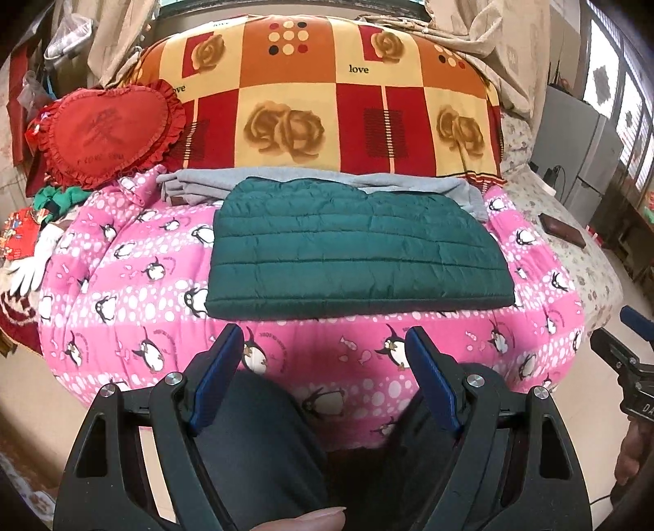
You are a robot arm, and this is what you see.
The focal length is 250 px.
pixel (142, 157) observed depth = 48 cm
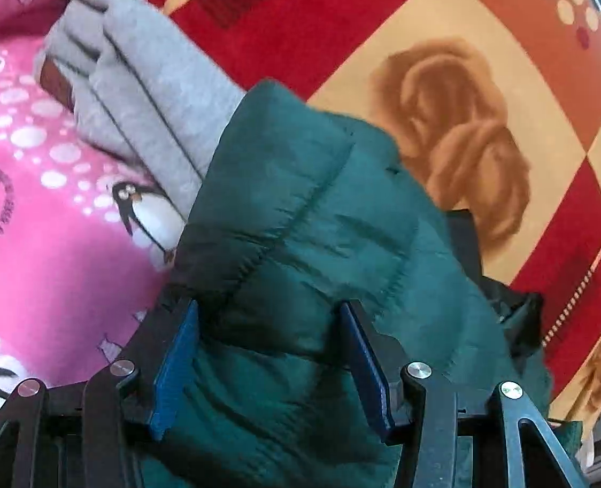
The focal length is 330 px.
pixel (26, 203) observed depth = 11 cm
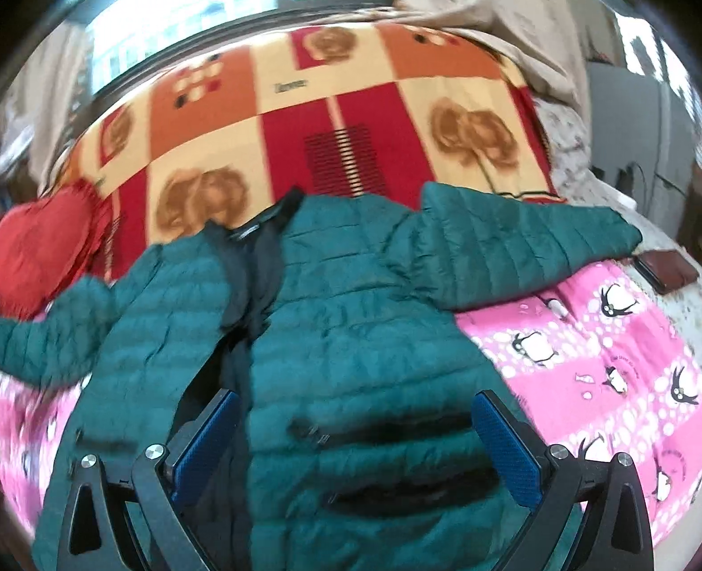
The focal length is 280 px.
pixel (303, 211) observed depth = 39 cm
